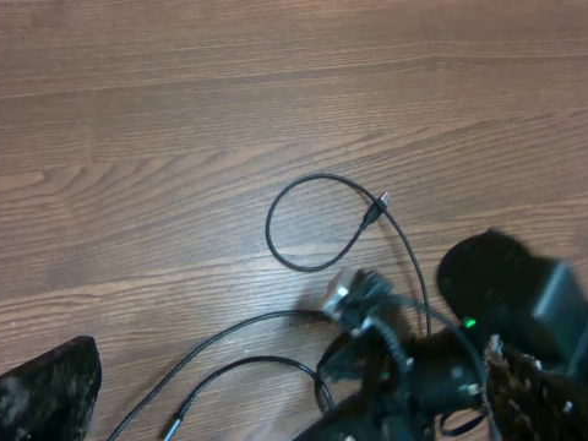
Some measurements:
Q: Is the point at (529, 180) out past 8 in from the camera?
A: yep
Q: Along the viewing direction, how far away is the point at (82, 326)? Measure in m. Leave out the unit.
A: 0.375
